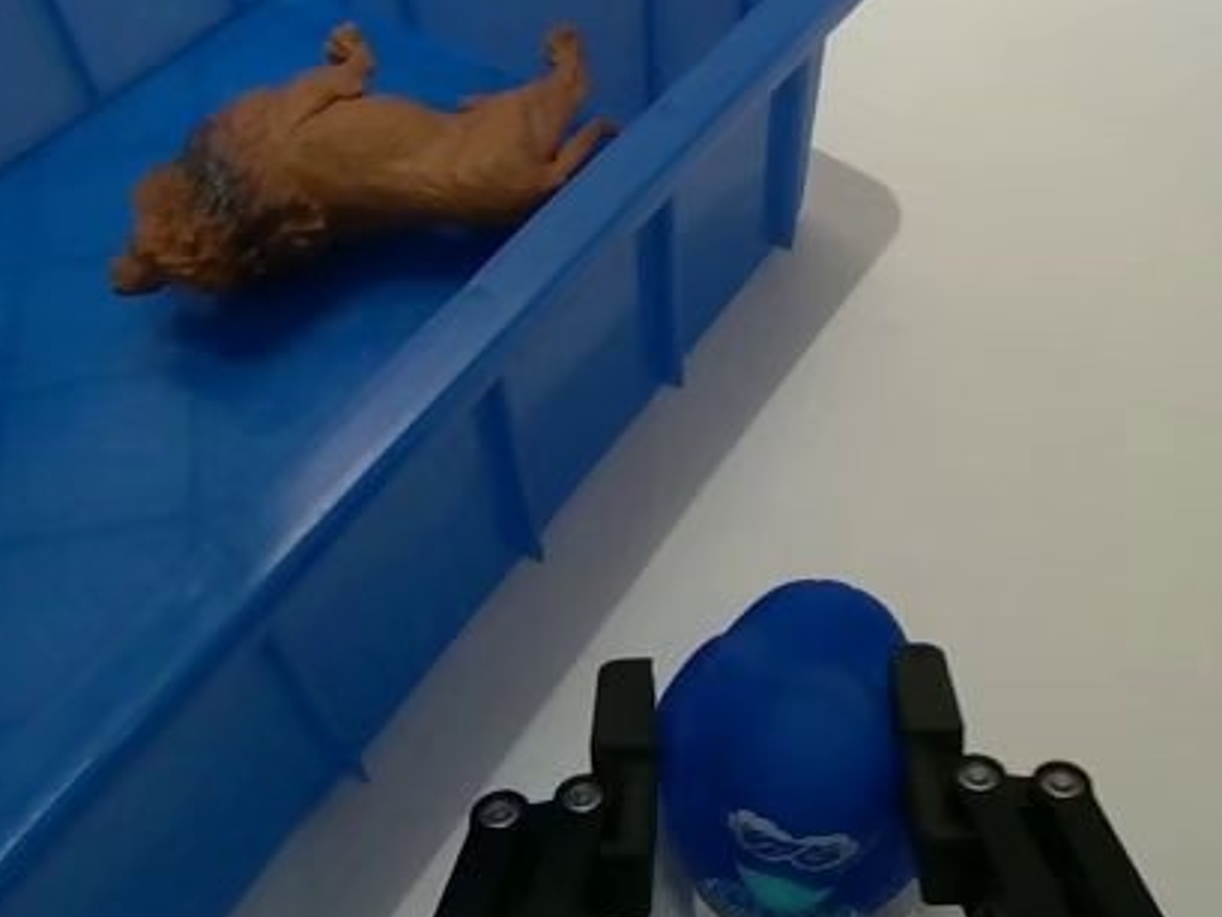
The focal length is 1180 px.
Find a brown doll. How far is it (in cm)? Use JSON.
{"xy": [309, 162], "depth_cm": 22.7}
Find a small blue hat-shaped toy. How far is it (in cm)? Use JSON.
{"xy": [781, 736], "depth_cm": 15.5}
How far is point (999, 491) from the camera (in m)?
0.226
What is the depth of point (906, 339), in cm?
24.9
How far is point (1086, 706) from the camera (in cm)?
20.0
